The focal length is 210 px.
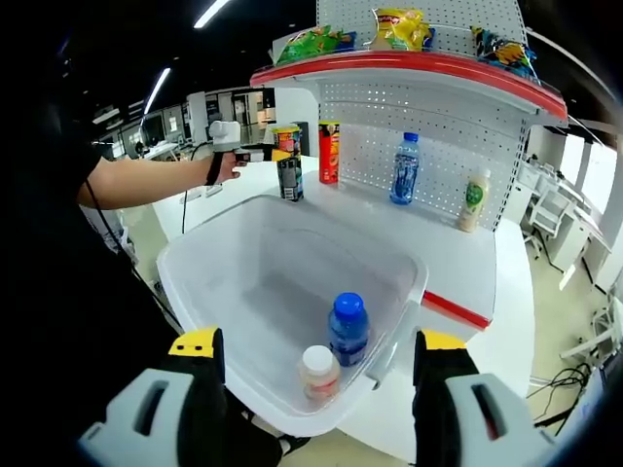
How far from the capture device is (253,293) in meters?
0.513

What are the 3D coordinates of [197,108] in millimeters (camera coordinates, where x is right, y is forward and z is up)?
(-3960, 4780, 4039)

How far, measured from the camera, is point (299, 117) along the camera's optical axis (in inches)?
113.93

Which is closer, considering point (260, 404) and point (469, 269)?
point (260, 404)

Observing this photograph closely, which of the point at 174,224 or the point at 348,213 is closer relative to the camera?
the point at 348,213

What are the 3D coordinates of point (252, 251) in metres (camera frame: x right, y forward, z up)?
(-0.174, 0.505, -0.044)

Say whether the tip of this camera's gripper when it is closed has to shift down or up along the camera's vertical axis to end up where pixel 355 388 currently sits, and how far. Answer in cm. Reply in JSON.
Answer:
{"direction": "down", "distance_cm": 9.1}

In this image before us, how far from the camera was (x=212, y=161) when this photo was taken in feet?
1.307

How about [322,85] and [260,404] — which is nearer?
[260,404]

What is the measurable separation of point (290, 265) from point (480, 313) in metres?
0.438

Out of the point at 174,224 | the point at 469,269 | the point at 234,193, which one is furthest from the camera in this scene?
the point at 234,193

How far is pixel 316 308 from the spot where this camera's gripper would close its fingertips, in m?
0.370

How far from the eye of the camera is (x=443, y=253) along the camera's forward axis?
15.38 inches

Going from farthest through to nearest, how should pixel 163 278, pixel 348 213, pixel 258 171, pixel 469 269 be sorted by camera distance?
1. pixel 258 171
2. pixel 348 213
3. pixel 469 269
4. pixel 163 278

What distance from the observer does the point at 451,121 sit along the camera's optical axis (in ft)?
1.367

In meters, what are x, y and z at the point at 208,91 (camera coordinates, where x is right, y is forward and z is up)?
(-3.568, 4.650, 4.548)

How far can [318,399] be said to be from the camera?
27.6cm

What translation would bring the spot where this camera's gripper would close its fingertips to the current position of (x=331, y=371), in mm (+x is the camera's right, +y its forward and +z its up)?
(3, 97, -123)

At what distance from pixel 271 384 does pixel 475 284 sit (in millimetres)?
454

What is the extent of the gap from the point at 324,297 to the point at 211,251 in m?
0.287

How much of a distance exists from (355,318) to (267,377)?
25.4cm

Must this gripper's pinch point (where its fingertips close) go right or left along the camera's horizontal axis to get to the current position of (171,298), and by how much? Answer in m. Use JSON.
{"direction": "left", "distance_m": 0.227}

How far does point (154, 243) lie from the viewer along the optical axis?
1.829m

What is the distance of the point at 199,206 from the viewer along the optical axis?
0.954m

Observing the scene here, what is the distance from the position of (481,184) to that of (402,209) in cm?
23.6

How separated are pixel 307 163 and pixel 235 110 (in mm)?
6268

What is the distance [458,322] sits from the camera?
0.312 meters
